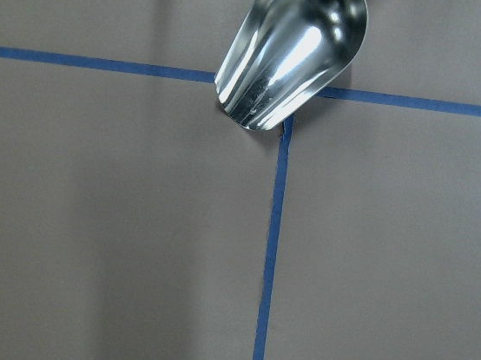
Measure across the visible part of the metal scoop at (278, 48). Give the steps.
Actual size ~ 9.1 cm
Endpoints: (240, 28), (335, 78)
Size in pixels = sqrt((335 - 240)**2 + (78 - 28)**2) = 107 px
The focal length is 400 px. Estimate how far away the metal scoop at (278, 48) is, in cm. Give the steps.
Depth = focal length * actual size / size in pixels = 400 * 9.1 / 107 = 34.0 cm
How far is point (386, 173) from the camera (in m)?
0.37
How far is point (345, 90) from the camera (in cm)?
37.2
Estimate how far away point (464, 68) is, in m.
0.37
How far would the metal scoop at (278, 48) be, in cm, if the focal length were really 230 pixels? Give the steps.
Depth = focal length * actual size / size in pixels = 230 * 9.1 / 107 = 19.6 cm
